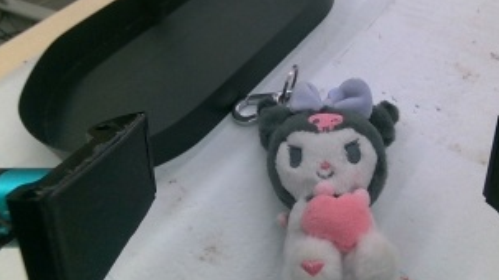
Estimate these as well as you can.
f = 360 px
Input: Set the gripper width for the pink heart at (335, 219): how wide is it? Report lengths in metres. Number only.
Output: 0.029
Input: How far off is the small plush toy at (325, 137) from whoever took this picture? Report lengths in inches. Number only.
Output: 7.0
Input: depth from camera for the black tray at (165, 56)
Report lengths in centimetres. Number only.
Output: 30.6
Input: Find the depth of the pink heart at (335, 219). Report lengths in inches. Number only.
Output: 5.8
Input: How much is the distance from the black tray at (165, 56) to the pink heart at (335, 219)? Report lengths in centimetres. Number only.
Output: 21.9
